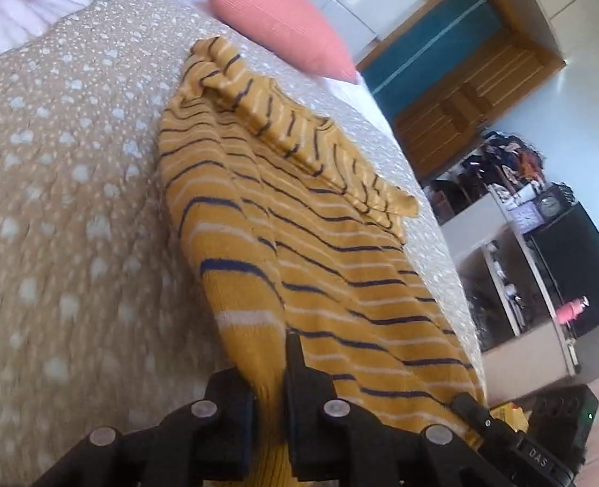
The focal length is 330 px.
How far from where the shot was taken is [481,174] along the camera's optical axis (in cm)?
221.9

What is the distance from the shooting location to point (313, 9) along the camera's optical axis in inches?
25.09

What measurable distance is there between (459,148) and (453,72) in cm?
110.7

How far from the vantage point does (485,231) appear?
5.718 feet

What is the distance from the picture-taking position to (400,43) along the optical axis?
282.6 centimetres

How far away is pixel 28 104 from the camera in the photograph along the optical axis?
7.21 inches

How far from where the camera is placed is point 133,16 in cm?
36.9

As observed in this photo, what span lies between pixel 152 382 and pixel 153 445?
120mm

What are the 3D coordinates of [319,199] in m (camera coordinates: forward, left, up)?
(0.359, -0.022, 0.048)

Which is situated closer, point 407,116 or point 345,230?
point 345,230

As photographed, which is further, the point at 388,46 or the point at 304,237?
the point at 388,46

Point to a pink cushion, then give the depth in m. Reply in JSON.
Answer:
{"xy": [279, 22], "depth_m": 0.594}

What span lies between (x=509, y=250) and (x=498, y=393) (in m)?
0.84

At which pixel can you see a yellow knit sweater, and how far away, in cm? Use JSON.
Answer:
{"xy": [301, 241], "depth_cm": 29.1}

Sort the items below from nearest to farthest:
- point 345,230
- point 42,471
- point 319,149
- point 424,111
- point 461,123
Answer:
1. point 42,471
2. point 345,230
3. point 319,149
4. point 461,123
5. point 424,111

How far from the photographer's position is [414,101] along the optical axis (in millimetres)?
3324

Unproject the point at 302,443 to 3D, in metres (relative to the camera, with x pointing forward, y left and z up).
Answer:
(0.071, -0.002, -0.049)

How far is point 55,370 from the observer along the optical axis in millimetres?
128

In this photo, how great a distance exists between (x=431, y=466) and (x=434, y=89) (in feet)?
12.55

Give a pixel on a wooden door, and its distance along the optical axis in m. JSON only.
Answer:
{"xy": [478, 75], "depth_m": 2.670}

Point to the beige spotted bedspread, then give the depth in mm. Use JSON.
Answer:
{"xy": [5, 198], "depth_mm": 138}
